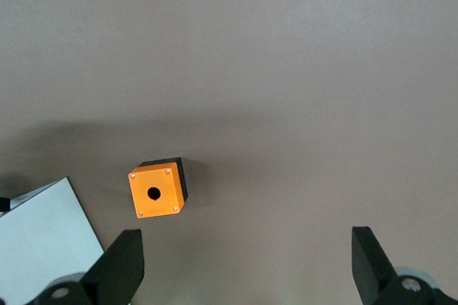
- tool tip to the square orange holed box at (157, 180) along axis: 0.398 metres
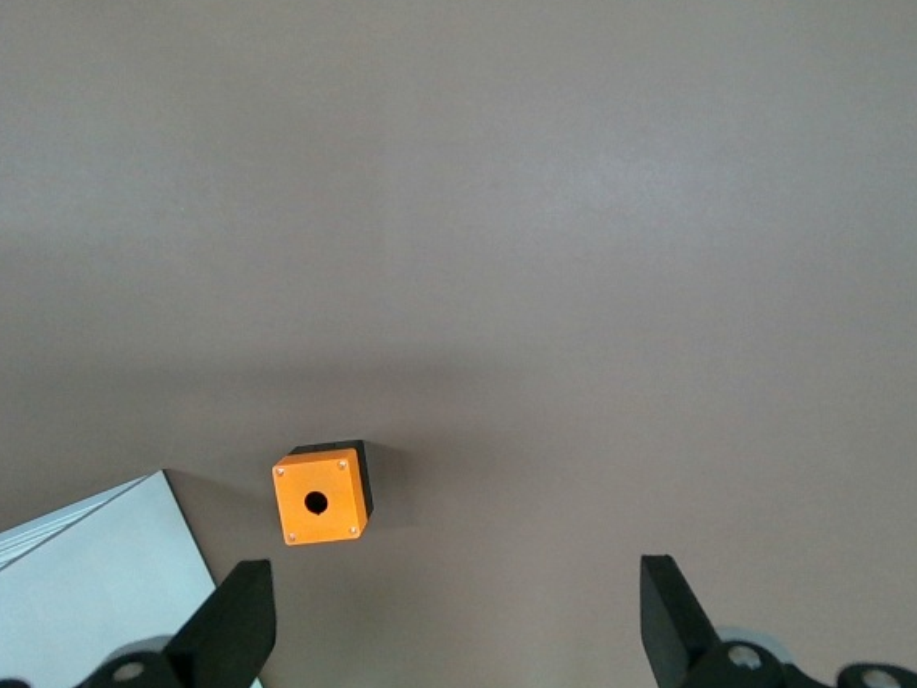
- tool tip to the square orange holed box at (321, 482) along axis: 0.399 metres
